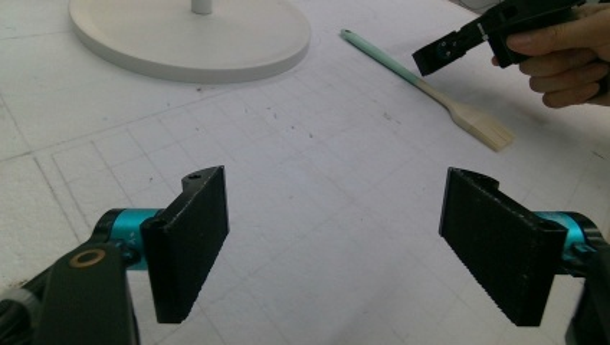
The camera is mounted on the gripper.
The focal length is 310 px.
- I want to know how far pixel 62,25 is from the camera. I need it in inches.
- ~10.0 in.
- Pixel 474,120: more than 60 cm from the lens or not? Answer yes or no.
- No.
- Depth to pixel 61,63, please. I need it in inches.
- ~8.6 in.
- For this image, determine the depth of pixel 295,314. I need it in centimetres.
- ~13.6 cm.
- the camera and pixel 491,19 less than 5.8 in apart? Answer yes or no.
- No.
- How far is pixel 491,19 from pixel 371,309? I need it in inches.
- ~9.8 in.
